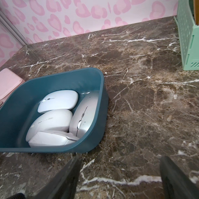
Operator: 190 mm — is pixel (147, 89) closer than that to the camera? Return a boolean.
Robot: false
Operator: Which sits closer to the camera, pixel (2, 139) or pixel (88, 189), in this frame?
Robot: pixel (88, 189)
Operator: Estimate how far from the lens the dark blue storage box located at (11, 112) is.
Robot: 310 mm
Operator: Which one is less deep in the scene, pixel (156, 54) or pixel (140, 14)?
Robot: pixel (156, 54)
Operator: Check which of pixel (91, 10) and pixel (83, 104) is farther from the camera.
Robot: pixel (91, 10)
